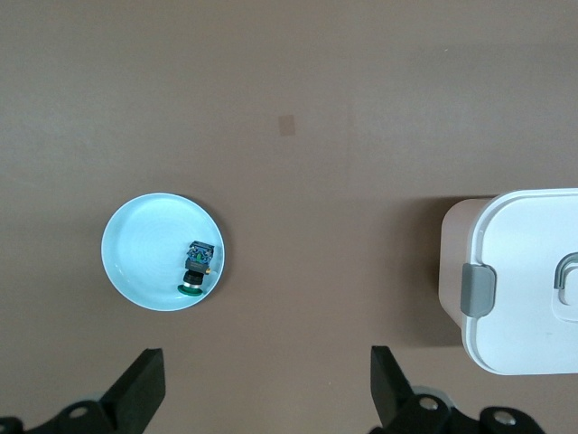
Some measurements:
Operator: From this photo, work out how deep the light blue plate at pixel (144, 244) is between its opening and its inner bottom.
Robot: 1.4 cm
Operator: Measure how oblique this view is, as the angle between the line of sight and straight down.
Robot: 8 deg
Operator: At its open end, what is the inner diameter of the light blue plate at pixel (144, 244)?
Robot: 17.4 cm
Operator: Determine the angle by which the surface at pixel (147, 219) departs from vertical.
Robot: 89 deg
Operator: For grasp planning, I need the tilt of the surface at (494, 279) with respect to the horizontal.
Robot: 7 deg
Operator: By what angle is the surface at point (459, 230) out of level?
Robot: 76 deg
